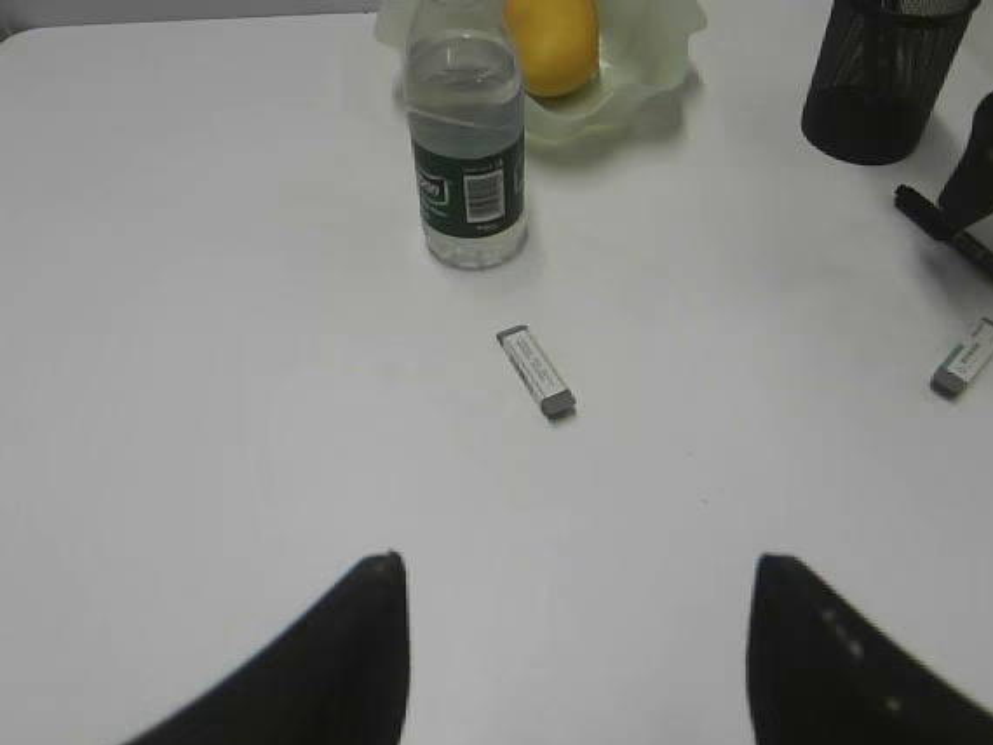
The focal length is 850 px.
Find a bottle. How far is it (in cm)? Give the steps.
Position in the image: (462, 61)
Edges: (412, 134), (524, 133)
Apparent size = sqrt((524 - 412)^2 + (134 - 133)^2) = 112 px
Actual size ≈ 5.6 cm
Depth = focal length * actual size / apparent size = 850 * 5.6 / 112 = 42.5 cm
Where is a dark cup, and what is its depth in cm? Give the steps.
Position in the image: (889, 51)
Edges: (821, 54), (939, 89)
Apparent size = sqrt((939 - 821)^2 + (89 - 54)^2) = 123 px
Actual size ≈ 7.3 cm
Depth = focal length * actual size / apparent size = 850 * 7.3 / 123 = 50.4 cm
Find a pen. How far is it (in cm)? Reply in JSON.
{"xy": [911, 204], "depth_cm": 51.7}
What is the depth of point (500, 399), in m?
0.427
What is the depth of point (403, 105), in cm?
58.0
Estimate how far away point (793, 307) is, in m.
0.471
